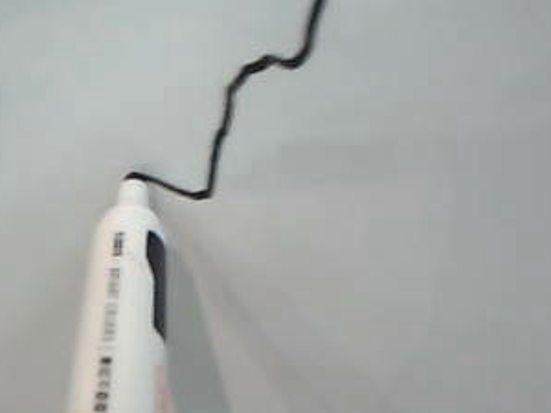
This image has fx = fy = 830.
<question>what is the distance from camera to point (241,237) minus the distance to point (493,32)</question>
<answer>1.8 in.</answer>
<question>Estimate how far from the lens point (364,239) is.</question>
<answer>About 6.3 in from the camera.</answer>
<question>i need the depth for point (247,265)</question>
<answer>Around 7.1 in.</answer>
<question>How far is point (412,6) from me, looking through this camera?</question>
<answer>Somewhere near 5.4 in.</answer>
